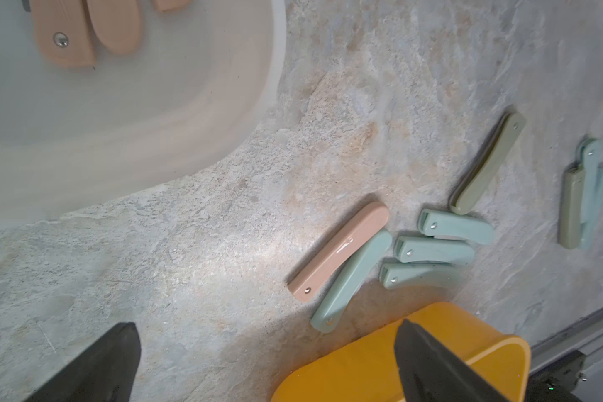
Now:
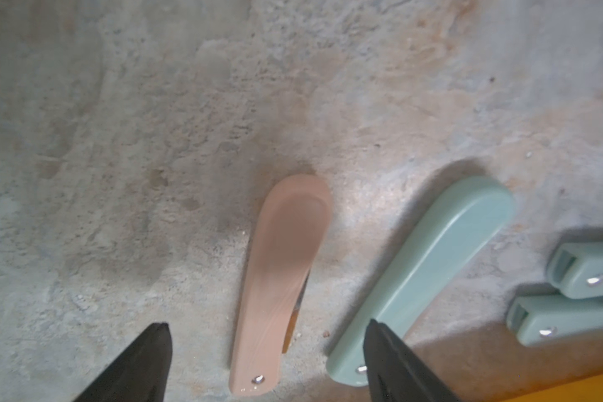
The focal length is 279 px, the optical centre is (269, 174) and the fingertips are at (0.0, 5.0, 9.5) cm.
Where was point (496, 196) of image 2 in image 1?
[382, 209]
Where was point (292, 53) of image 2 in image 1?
[311, 139]
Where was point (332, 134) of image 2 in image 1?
[320, 174]
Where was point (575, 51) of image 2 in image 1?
[399, 157]
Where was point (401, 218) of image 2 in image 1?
[341, 217]
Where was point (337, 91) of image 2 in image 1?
[324, 157]
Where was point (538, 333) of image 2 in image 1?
[391, 281]
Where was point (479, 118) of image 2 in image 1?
[371, 177]
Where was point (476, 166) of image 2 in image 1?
[374, 196]
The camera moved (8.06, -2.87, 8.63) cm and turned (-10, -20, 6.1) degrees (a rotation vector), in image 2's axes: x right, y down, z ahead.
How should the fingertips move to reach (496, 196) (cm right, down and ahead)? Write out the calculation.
Match in image 1: (382, 209)
Lens distortion: small, but non-square pixels can throw off triangulation
Depth by eye ≈ 8.8 cm
Right of the camera = (x − centre x) × depth / focal length = (496 − 269) × 8.8 / 279 = 7.2 cm
Down from the camera = (y − centre y) × depth / focal length = (196 − 174) × 8.8 / 279 = 0.7 cm
Offset = (right, down, depth) − fingertips = (7.2, 0.7, 8.8) − (0.0, 5.0, 9.5) = (7.2, -4.3, -0.7) cm
Would the fingertips close on that exact spot? no
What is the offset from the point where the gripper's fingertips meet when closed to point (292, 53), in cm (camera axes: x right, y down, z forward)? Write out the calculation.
Match in image 1: (311, 139)
Lens distortion: small
Without the rotation = (311, 139) rotated by (10, 20, -6.1) degrees = (418, 69)
Disparity in x = 418 − 292 = 126 px
Pixels from centre = 418 − 269 = 149 px
Depth = (focal length × move right − pixels from centre × move ahead) / disparity = (279 × 8.06 − 149 × 8.63) / 126 = (2248.74 − 1285.87) / 126 = 962.87 / 126 = 7.6 cm
Right of the camera ≈ 0.6 cm
Down from the camera ≈ -3.1 cm
Offset = (right, down, depth) − fingertips = (0.6, -3.1, 7.6) − (0.0, 5.0, 9.5) = (0.6, -8.1, -1.9) cm
Would the fingertips close on that exact spot? no
